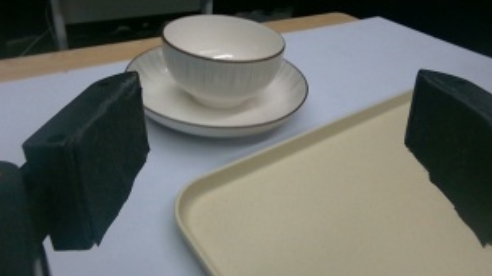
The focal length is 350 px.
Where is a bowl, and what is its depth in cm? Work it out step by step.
Location: (205, 67)
Edges: (164, 61), (281, 61)
Size in pixels = 281 − 164 = 117 px
Actual size ≈ 10.4 cm
Distance = focal length × actual size ÷ size in pixels = 350 × 10.4 ÷ 117 = 31.1 cm
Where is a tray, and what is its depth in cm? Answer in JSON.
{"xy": [320, 223], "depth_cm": 24.5}
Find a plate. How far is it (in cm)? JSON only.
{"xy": [172, 107], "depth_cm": 34.4}
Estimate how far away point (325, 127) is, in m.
0.33
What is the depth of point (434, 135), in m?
0.10
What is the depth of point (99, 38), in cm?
205.6
